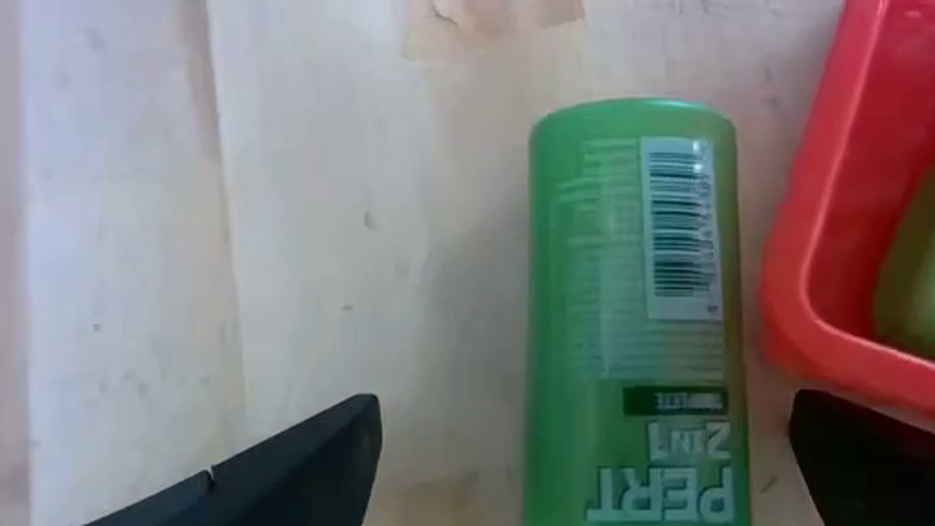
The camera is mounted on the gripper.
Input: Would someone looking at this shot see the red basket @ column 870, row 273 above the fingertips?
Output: Yes.
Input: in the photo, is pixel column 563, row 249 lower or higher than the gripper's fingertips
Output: Higher.
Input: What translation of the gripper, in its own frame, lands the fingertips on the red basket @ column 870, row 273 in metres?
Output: 0.051 metres right; 0.026 metres up; 0.012 metres forward.
